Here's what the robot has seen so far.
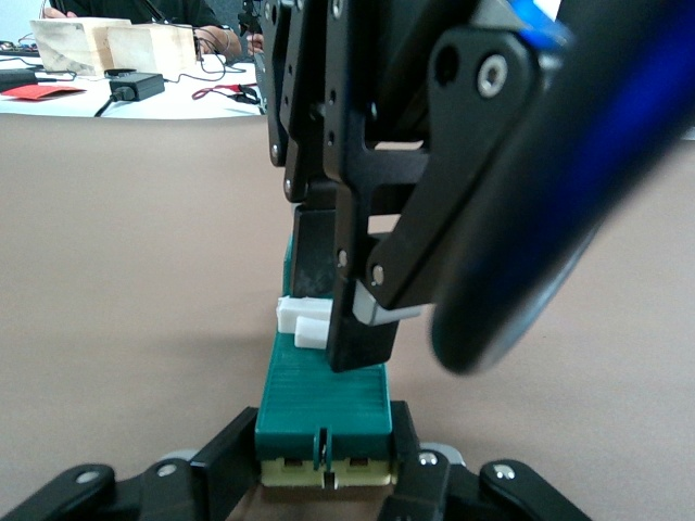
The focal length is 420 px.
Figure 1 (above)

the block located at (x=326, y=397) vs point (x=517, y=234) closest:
Point (x=517, y=234)
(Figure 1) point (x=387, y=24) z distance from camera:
9.4 cm
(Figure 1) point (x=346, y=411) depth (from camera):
13.0 cm
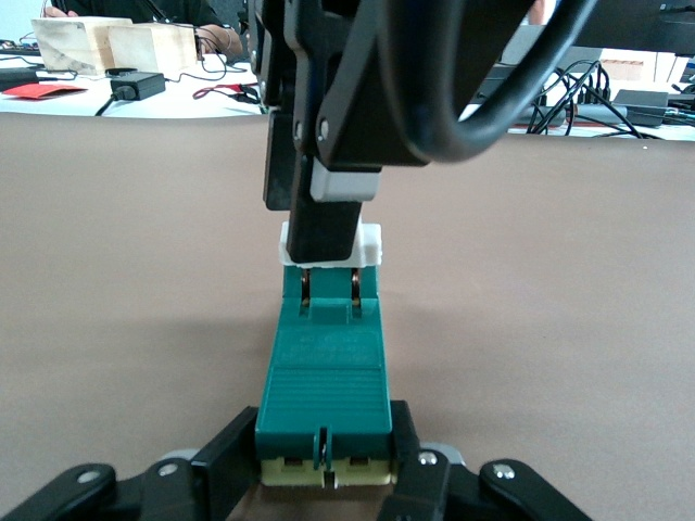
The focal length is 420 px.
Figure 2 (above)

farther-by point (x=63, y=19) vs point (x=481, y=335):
62.5 cm
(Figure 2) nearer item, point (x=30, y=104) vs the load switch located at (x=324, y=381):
The load switch located at (x=324, y=381)
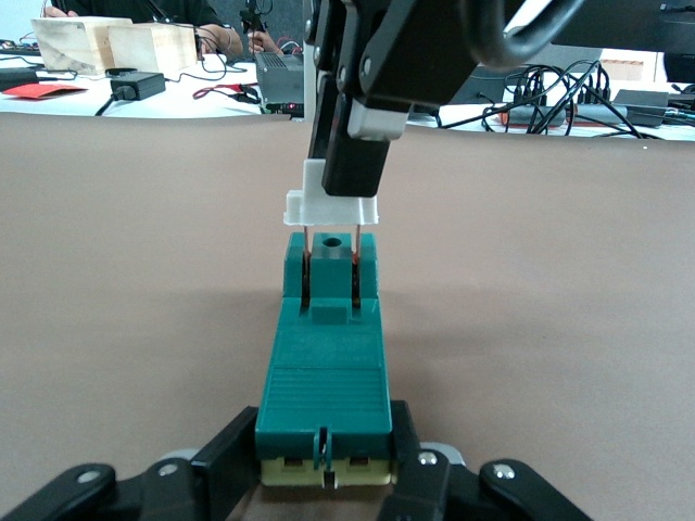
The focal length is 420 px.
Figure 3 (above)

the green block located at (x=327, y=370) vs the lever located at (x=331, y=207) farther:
The lever
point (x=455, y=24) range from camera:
10.9 cm
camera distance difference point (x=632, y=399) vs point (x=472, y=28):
8.2 cm
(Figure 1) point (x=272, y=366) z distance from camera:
14.5 cm
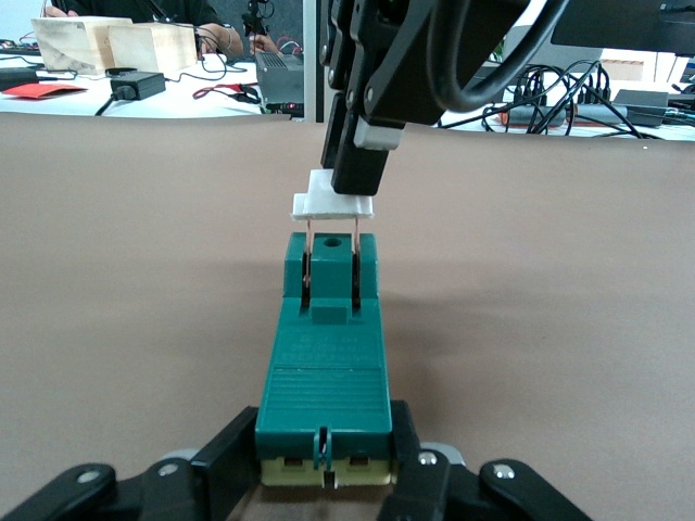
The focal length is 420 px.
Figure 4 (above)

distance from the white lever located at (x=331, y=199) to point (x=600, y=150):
47.8 cm
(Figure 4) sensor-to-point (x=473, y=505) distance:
10.3 cm
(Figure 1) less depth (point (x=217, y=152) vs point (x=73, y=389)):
Point (x=73, y=389)
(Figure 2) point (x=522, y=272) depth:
26.3 cm
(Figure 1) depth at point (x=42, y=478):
14.0 cm
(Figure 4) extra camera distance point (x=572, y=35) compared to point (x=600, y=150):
24.7 cm
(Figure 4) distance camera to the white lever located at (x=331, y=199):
17.8 cm
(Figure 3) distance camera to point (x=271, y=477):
13.1 cm
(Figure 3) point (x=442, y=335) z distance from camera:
20.8 cm
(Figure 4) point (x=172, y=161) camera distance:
41.4 cm
